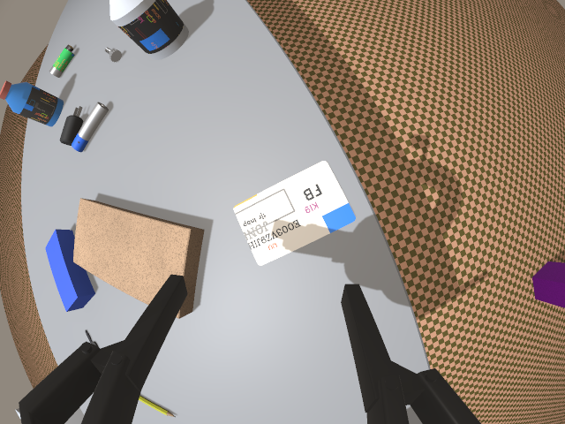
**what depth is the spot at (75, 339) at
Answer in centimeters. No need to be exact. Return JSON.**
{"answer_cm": 23}

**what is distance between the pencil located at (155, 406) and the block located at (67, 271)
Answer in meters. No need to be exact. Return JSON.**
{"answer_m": 0.19}

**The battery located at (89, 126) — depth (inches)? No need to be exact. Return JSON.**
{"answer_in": 9}

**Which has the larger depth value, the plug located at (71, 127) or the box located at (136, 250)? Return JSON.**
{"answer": "plug"}

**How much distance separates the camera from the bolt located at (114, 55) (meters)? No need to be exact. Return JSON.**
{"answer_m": 0.24}

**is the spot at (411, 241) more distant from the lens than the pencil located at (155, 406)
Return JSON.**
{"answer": true}

